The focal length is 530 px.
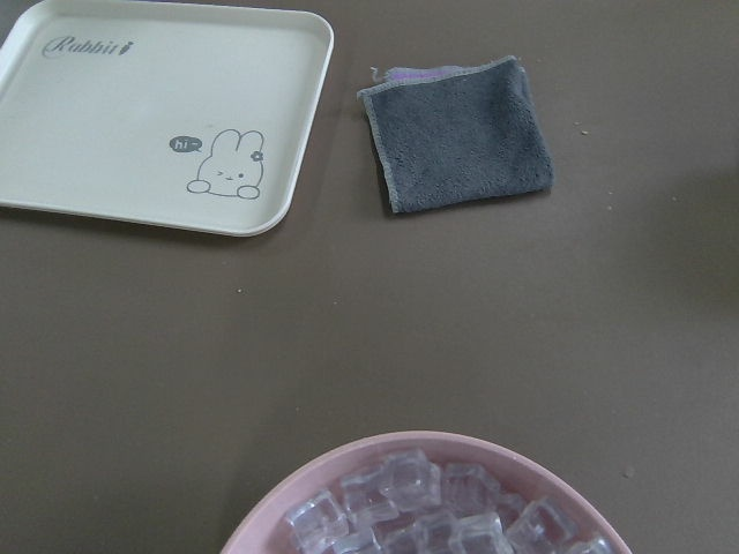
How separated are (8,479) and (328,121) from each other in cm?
34.2

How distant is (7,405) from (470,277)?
33.4 centimetres

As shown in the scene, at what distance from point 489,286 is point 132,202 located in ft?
0.928

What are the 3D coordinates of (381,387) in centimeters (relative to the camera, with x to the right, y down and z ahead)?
(0.7, 7.4, 35.2)

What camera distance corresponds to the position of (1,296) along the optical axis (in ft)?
1.318

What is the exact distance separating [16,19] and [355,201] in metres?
0.405

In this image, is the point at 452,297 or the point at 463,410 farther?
the point at 452,297

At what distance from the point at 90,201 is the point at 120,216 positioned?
0.040 metres

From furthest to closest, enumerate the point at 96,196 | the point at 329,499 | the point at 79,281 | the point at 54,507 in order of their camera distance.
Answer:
1. the point at 96,196
2. the point at 79,281
3. the point at 54,507
4. the point at 329,499

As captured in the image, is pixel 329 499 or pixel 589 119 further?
pixel 589 119

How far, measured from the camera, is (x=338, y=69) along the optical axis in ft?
1.507

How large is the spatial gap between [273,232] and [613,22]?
0.340 metres

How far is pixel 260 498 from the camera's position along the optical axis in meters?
0.331

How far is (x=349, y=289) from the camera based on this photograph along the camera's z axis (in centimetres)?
38.0

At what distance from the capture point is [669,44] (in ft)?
1.444

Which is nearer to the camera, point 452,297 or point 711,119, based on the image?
point 452,297

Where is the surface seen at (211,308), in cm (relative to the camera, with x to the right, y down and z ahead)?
(-11.4, 2.4, 38.3)

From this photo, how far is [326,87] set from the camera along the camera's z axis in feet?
1.485

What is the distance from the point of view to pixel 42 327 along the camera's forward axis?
0.389 meters

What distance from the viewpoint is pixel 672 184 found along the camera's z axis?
39.1cm

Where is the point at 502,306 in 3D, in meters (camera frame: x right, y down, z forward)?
(0.090, 0.021, 0.366)

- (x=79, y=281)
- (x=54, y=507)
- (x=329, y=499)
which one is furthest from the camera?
(x=79, y=281)

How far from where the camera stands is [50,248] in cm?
41.5
